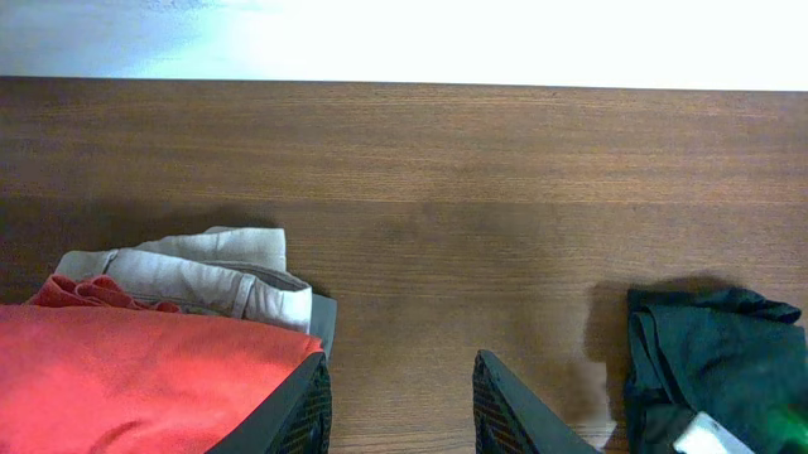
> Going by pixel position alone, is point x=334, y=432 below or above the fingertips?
Below.
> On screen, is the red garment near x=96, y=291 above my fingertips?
Yes.
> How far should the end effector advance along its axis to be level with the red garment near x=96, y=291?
19 cm.
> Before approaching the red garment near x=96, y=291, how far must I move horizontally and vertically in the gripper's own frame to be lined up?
Left: 24 cm, down: 11 cm.
